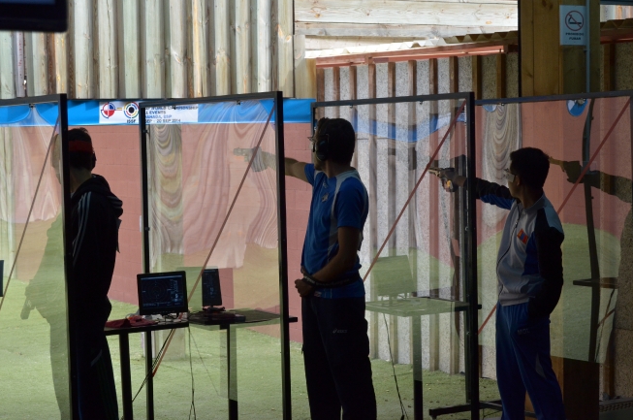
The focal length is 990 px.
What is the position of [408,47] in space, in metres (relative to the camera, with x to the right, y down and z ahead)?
(0.65, -1.15, 7.00)

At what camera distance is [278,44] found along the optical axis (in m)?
7.24

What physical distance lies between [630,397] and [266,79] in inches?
133

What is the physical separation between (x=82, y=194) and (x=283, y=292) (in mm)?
980

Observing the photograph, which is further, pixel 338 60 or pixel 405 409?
pixel 338 60

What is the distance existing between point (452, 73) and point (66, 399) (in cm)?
344

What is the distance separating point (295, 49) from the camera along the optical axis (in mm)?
7318

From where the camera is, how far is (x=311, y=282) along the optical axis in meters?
4.20

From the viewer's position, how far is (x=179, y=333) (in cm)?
675

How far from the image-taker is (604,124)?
4725mm

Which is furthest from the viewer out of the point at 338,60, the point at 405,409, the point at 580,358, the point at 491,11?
the point at 491,11

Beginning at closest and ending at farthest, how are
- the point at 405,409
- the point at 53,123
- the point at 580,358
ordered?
the point at 53,123
the point at 580,358
the point at 405,409

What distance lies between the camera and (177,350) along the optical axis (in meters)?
6.99

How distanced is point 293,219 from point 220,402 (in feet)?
7.27

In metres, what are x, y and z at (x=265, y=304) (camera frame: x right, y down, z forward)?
(-0.24, 0.44, 4.62)

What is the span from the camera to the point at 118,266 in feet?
29.2

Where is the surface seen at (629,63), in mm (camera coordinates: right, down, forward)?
(1743, -815, 5511)

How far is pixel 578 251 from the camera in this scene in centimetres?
492

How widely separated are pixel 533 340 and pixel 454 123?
42.5 inches

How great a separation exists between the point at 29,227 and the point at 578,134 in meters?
2.60

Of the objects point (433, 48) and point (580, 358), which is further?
point (433, 48)

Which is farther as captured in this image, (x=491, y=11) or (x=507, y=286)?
(x=491, y=11)

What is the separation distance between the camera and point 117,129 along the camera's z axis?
830 centimetres
